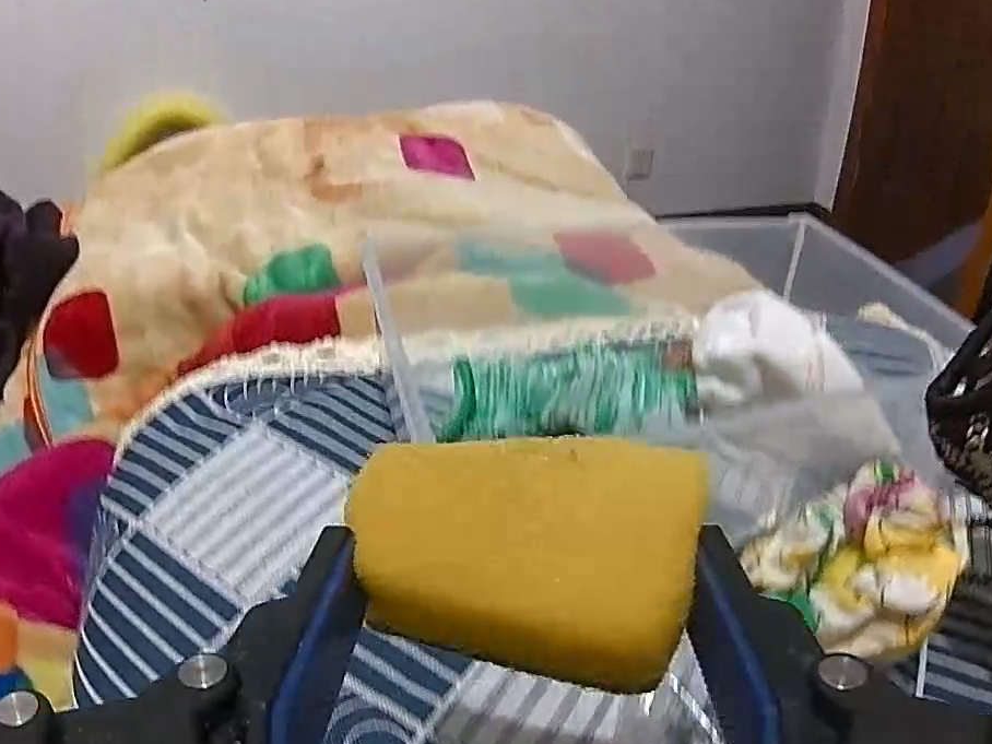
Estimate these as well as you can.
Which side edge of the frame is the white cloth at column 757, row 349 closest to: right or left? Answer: right
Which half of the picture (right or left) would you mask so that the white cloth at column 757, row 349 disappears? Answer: right
